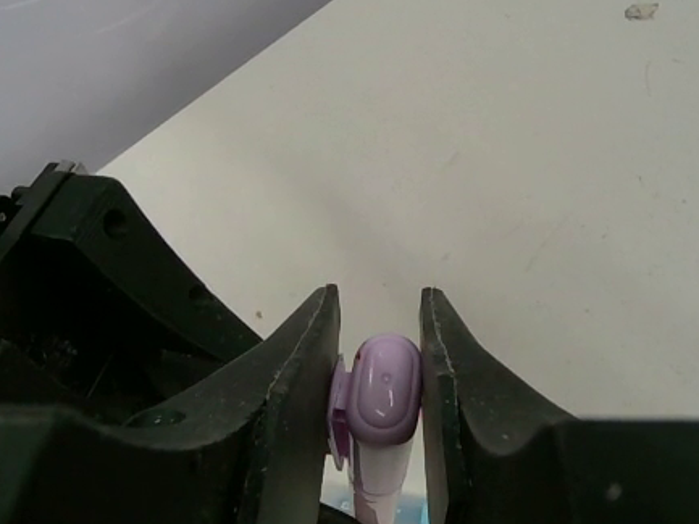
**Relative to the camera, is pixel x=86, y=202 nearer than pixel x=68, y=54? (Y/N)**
Y

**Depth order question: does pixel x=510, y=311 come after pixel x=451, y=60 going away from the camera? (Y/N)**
N

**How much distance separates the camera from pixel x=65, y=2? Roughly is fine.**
Around 22 inches.

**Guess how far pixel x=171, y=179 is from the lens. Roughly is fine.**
About 24 inches from the camera.

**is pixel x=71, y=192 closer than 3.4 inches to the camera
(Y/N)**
N

